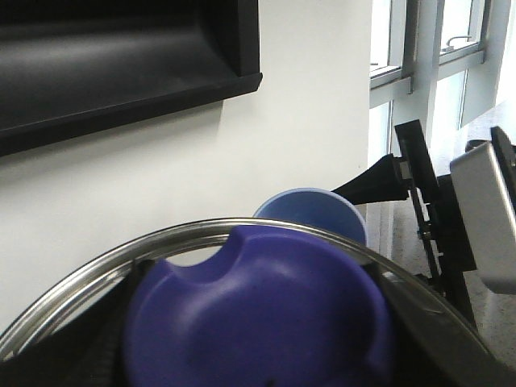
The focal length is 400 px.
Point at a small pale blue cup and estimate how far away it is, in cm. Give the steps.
Position in the image: (319, 209)
Edges: (270, 198), (364, 222)
Size in pixels = sqrt((364 - 270)^2 + (222 - 198)^2) = 97 px
True size: about 7.3 cm
Depth = focal length * true size / size in pixels = 400 * 7.3 / 97 = 30.1 cm
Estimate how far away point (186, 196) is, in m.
0.54
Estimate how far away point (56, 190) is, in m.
0.41
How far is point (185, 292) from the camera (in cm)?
10.2
